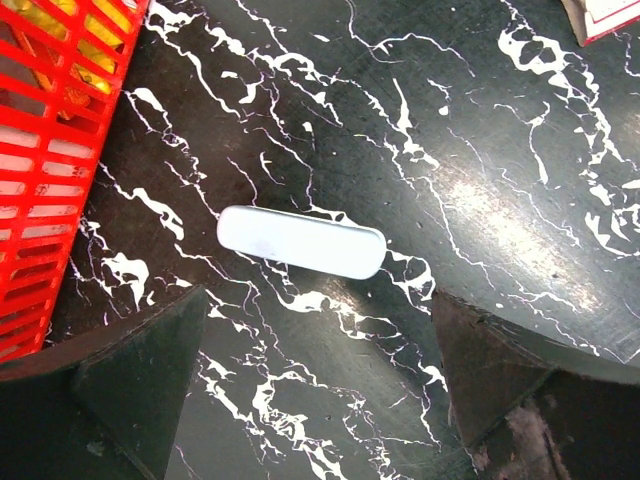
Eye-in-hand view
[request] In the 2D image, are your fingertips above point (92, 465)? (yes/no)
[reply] yes
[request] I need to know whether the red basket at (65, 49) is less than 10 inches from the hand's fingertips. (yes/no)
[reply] yes
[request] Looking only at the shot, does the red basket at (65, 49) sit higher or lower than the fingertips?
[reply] higher
